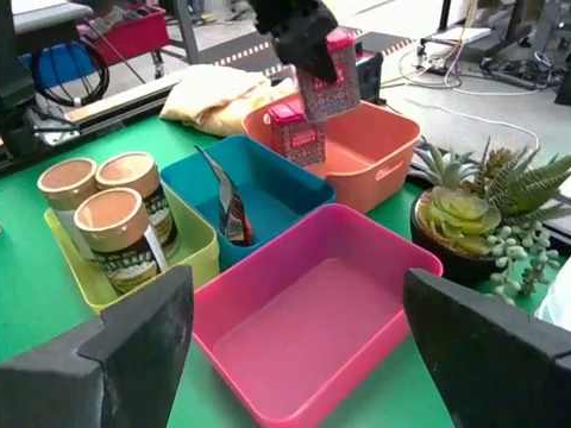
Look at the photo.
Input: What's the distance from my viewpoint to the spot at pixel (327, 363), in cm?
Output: Roughly 32.3 centimetres from the viewpoint.
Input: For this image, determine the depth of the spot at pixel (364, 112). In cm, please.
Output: That's 51.3 centimetres.
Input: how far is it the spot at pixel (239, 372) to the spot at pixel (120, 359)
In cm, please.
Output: Just about 28.0 centimetres.
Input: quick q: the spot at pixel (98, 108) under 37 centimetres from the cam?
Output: no
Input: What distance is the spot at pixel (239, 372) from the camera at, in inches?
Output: The depth is 12.6 inches.
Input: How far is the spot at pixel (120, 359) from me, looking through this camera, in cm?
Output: Its depth is about 6.3 centimetres.
